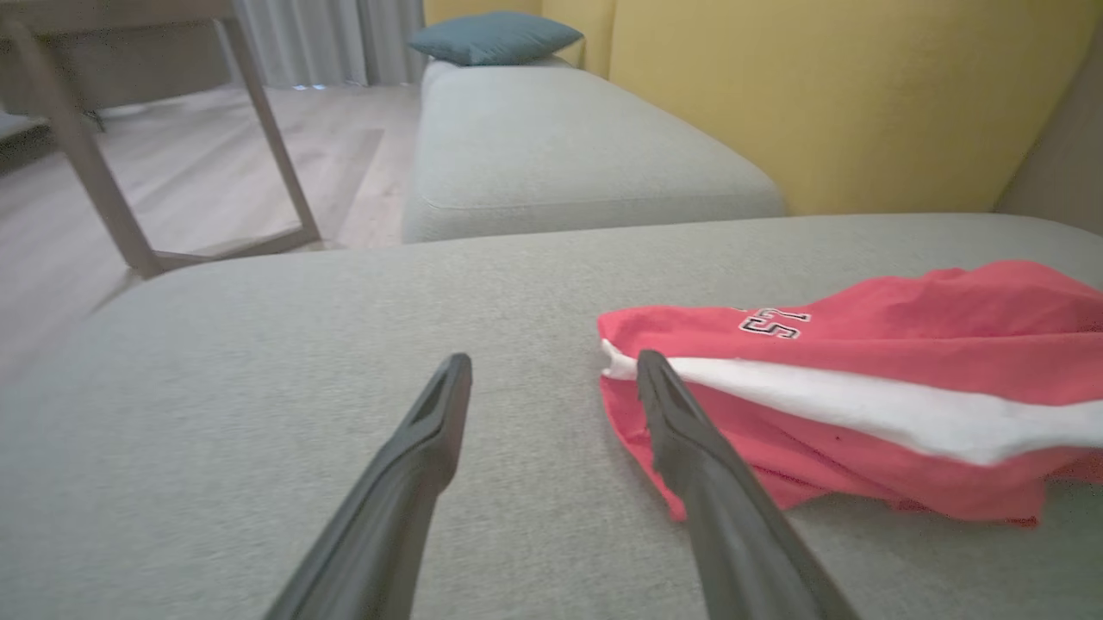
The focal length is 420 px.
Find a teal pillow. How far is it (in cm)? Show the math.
Pixel: (503, 37)
Edge pixels: (413, 38), (580, 38)
Apparent size = 580 − 413 = 167 px
Real size ≈ 60.9 cm
Depth = focal length × real size / apparent size = 420 × 60.9 / 167 = 153.2 cm
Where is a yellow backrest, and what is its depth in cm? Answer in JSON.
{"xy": [882, 97], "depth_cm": 50.9}
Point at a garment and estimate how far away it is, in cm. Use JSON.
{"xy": [906, 393], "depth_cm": 16.0}
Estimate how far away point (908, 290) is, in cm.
18.5
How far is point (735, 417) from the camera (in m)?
0.184
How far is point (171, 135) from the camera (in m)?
1.958
